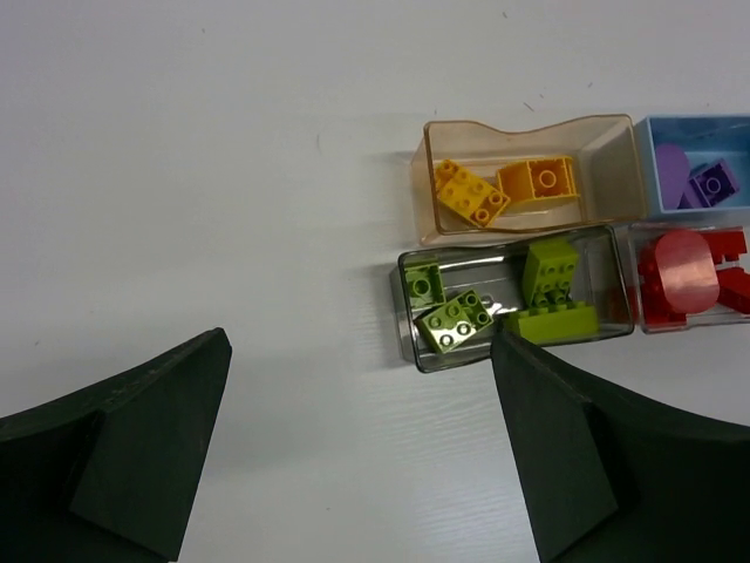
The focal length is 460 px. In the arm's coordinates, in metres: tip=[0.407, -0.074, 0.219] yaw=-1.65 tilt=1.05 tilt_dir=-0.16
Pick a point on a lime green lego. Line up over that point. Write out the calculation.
Lime green lego: at (553, 258)
Spot straight below the gripper: (333, 353)
Error right in the image ≈ 0.162 m
Error up in the image ≈ 0.068 m
Image right, in the arm's axes = (cos(yaw), sin(yaw)) = (cos(-1.65), sin(-1.65)) = (-0.079, -0.997)
Image up, in the arm's axes = (-sin(yaw), cos(yaw)) = (0.997, -0.079)
Move = error right × image right + error up × image up = 0.162 × (-0.079, -0.997) + 0.068 × (0.997, -0.079) = (0.055, -0.167) m
New position = tip + move = (0.407, -0.074) + (0.055, -0.167) = (0.462, -0.241) m
Distance to move = √(0.055² + (-0.167)²) = 0.176 m
Lined up to begin with (within 0.02 m)? 0.176 ≥ 0.02, so no
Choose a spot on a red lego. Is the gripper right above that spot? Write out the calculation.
Red lego: at (728, 245)
Spot straight below the gripper: (333, 353)
Error right in the image ≈ 0.319 m
Error up in the image ≈ 0.084 m
Image right, in the arm's axes = (cos(yaw), sin(yaw)) = (cos(-1.65), sin(-1.65)) = (-0.079, -0.997)
Image up, in the arm's axes = (-sin(yaw), cos(yaw)) = (0.997, -0.079)
Move = error right × image right + error up × image up = 0.319 × (-0.079, -0.997) + 0.084 × (0.997, -0.079) = (0.059, -0.325) m
New position = tip + move = (0.407, -0.074) + (0.059, -0.325) = (0.466, -0.399) m
Distance to move = √(0.059² + (-0.325)²) = 0.330 m
Lined up (within 0.02 m)? 0.330 ≥ 0.02, so no
